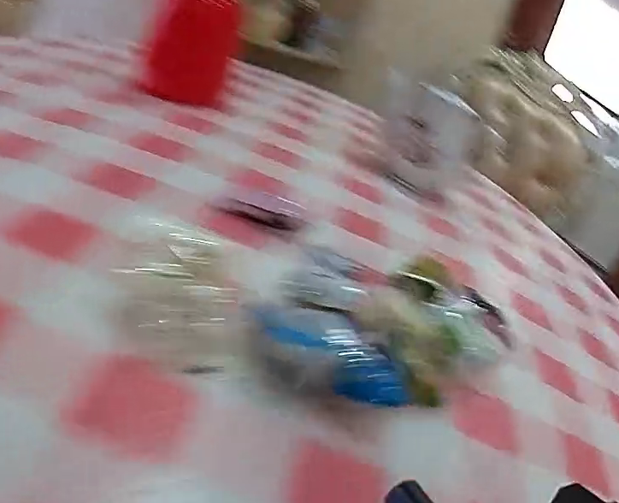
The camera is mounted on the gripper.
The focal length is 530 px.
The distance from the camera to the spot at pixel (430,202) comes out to 72.6 centimeters.
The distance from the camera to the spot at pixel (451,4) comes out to 145.2 centimeters.
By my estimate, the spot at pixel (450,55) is 151.6 centimeters from the camera.
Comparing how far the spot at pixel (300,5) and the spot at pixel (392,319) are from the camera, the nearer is the spot at pixel (392,319).
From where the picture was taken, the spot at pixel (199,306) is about 29.0 centimeters away.
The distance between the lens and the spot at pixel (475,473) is 30.2 centimeters.
